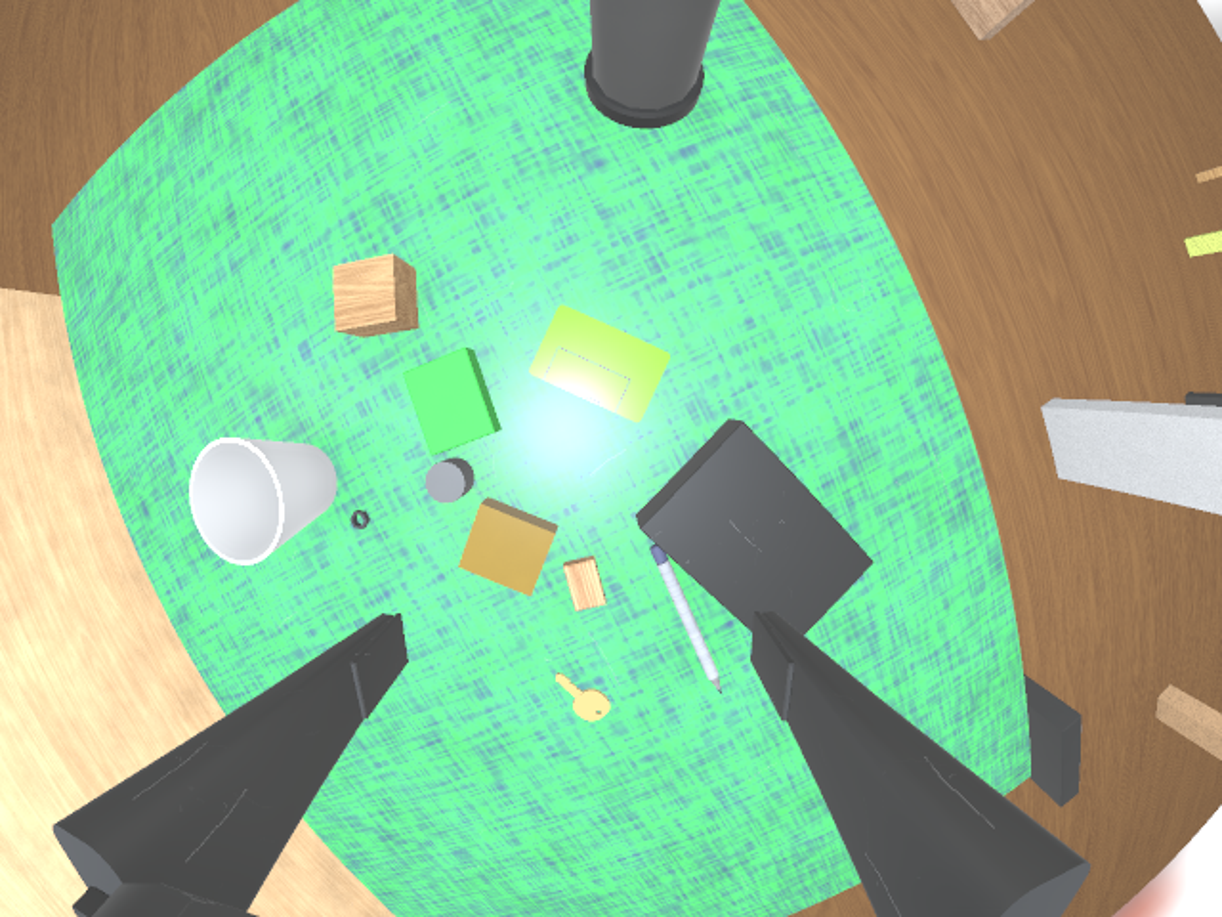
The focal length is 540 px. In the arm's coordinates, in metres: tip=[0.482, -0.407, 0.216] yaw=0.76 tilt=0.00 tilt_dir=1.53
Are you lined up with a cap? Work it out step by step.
Cap: at (449, 480)
Going straight down, the gripper lands at: (594, 490)
Error right in the picture ≈ -0.097 m
Error up in the picture ≈ 0.013 m
Picture right, in the arm's axes = (cos(yaw), sin(yaw)) = (cos(0.76), sin(0.76)) = (0.725, 0.689)
Picture up, in the arm's axes = (-sin(yaw), cos(yaw)) = (-0.689, 0.725)
Move = error right × picture right + error up × picture up = -0.097 × (0.725, 0.689) + 0.013 × (-0.689, 0.725) = (-0.079, -0.057) m
Target = tip + move = (0.482, -0.407) + (-0.079, -0.057) = (0.403, -0.464) m
Length of the move = √((-0.079)² + (-0.057)²) = 0.097 m
Lined up (within 0.02 m)? 0.097 ≥ 0.02, so no
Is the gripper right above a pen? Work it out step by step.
Pen: at (686, 616)
Going straight down, the gripper lands at: (594, 490)
Error right in the picture ≈ 0.066 m
Error up in the picture ≈ -0.093 m
Picture right, in the arm's axes = (cos(yaw), sin(yaw)) = (cos(0.76), sin(0.76)) = (0.725, 0.689)
Picture up, in the arm's axes = (-sin(yaw), cos(yaw)) = (-0.689, 0.725)
Move = error right × picture right + error up × picture up = 0.066 × (0.725, 0.689) + (-0.093) × (-0.689, 0.725) = (0.112, -0.022) m
Target = tip + move = (0.482, -0.407) + (0.112, -0.022) = (0.594, -0.429) m
Length of the move = √(0.112² + (-0.022)²) = 0.114 m
Lined up (within 0.02 m)? 0.114 ≥ 0.02, so no
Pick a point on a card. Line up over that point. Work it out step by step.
Card: at (600, 363)
Going straight down, the gripper lands at: (594, 490)
Error right in the picture ≈ 0.006 m
Error up in the picture ≈ 0.089 m
Picture right, in the arm's axes = (cos(yaw), sin(yaw)) = (cos(0.76), sin(0.76)) = (0.725, 0.689)
Picture up, in the arm's axes = (-sin(yaw), cos(yaw)) = (-0.689, 0.725)
Move = error right × picture right + error up × picture up = 0.006 × (0.725, 0.689) + 0.089 × (-0.689, 0.725) = (-0.057, 0.069) m
Target = tip + move = (0.482, -0.407) + (-0.057, 0.069) = (0.425, -0.338) m
Length of the move = √((-0.057)² + 0.069²) = 0.089 m
Lined up before moving (within 0.02 m)? 0.089 ≥ 0.02, so no
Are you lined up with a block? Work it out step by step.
Block: at (585, 583)
Going straight down, the gripper lands at: (594, 490)
Error right in the picture ≈ -0.008 m
Error up in the picture ≈ -0.065 m
Picture right, in the arm's axes = (cos(yaw), sin(yaw)) = (cos(0.76), sin(0.76)) = (0.725, 0.689)
Picture up, in the arm's axes = (-sin(yaw), cos(yaw)) = (-0.689, 0.725)
Move = error right × picture right + error up × picture up = -0.008 × (0.725, 0.689) + (-0.065) × (-0.689, 0.725) = (0.039, -0.053) m
Target = tip + move = (0.482, -0.407) + (0.039, -0.053) = (0.521, -0.460) m
Length of the move = √(0.039² + (-0.053)²) = 0.066 m
Lined up (within 0.02 m)? 0.066 ≥ 0.02, so no
